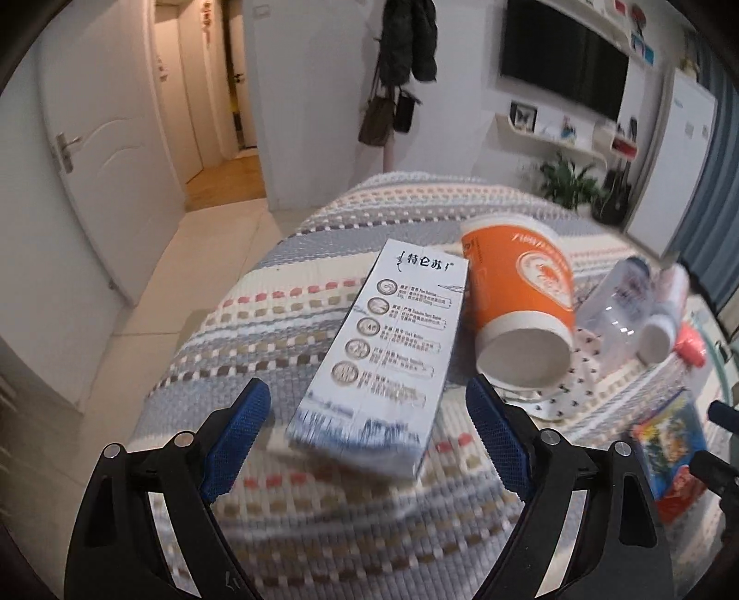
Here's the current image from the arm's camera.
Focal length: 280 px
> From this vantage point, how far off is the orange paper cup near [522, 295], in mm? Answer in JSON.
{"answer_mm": 119}
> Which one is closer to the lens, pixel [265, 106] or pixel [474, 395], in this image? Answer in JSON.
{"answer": "pixel [474, 395]"}
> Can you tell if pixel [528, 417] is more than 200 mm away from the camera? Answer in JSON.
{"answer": false}
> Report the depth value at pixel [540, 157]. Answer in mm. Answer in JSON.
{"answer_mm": 1462}
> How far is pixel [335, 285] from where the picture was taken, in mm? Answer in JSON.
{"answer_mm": 190}
